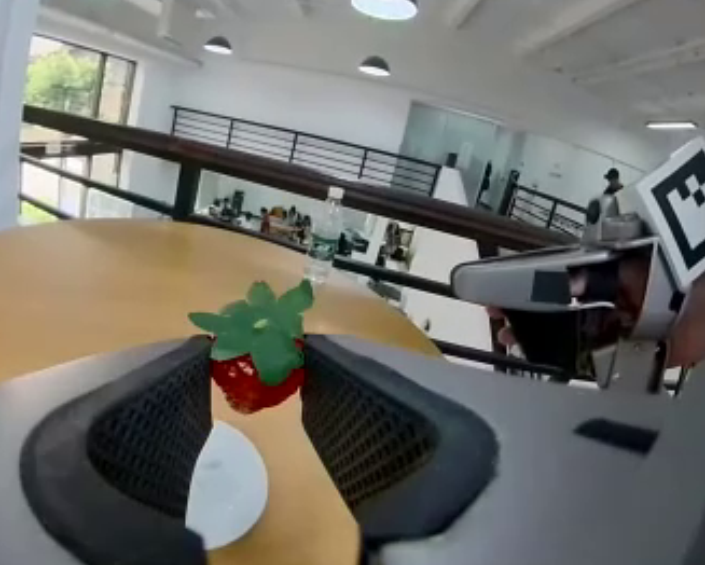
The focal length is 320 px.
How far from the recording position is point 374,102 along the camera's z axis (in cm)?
571.5

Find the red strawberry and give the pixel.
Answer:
[257, 363]

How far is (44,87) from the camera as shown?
2693 millimetres

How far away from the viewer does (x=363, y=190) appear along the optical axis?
84.9cm

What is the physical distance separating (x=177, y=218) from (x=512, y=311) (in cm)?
93.8

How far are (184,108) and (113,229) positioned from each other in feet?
21.471

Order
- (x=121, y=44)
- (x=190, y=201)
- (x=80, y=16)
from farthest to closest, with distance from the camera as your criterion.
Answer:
(x=121, y=44) > (x=80, y=16) > (x=190, y=201)

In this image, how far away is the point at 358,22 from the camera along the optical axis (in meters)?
4.951

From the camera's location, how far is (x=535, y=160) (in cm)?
661.8

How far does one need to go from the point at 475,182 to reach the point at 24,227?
24.450 ft

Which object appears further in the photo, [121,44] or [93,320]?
[121,44]

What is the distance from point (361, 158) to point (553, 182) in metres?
3.953

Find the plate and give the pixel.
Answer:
[225,488]

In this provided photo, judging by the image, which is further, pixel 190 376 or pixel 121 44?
pixel 121 44

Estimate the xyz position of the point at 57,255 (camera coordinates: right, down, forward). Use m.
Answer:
(-0.581, -0.014, 0.489)

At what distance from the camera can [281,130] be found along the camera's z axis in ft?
19.027

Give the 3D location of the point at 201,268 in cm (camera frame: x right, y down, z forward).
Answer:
(-32.7, -1.9, 67.3)

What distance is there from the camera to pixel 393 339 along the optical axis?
67.6cm

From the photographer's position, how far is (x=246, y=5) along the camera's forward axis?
4443 millimetres
